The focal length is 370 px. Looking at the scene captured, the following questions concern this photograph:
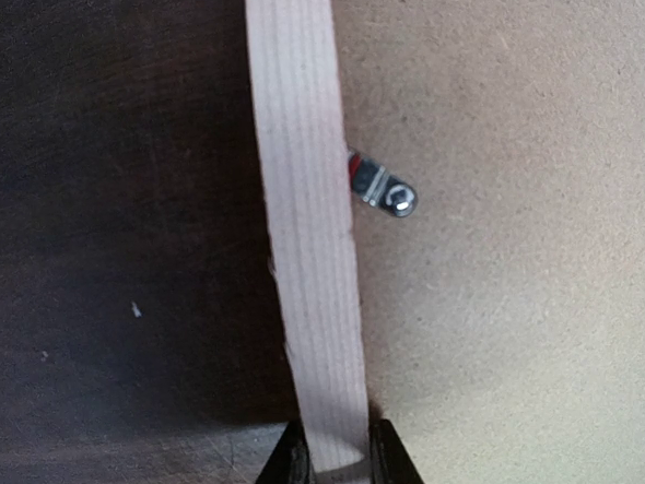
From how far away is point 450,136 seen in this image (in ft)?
0.279

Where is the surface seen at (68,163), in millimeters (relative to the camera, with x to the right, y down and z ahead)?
(-64, -20, 76)

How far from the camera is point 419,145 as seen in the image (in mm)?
85

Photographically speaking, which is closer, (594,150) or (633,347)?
(594,150)

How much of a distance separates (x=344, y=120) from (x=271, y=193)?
27 millimetres

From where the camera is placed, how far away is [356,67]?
3.06 inches

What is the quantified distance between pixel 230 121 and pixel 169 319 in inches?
2.04

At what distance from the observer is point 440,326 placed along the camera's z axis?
9.7 centimetres

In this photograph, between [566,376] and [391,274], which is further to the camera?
[566,376]

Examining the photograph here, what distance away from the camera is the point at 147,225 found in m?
0.082

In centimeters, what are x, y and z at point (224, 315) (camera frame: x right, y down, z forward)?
(-2.5, 1.9, 9.0)

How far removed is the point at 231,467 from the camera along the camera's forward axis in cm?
10.3

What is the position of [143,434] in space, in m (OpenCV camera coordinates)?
(-0.057, 0.060, 0.096)

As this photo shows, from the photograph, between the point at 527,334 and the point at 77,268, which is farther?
the point at 527,334

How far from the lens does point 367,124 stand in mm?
81

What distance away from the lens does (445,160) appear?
86mm

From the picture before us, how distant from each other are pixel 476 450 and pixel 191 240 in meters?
0.121

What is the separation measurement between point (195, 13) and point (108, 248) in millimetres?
61

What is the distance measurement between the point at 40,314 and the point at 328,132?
0.093 m

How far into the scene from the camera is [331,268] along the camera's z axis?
73 mm
